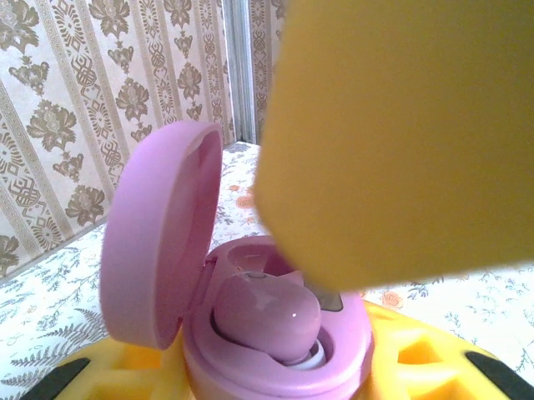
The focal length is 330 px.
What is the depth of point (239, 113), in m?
0.807
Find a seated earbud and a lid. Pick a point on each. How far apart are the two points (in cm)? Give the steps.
Seated earbud: pixel (265, 312), depth ≈ 5.6 cm
Lid: pixel (163, 208), depth ≈ 4.4 cm
Gap in the image plane ≈ 2.3 cm
Depth gap = 5.6 − 4.4 = 1.2 cm
Total distance = √(gap in the image plane² + depth gap²) = √(2.3² + 1.2²) = 2.6 cm
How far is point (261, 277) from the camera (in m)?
0.064
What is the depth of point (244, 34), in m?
0.710
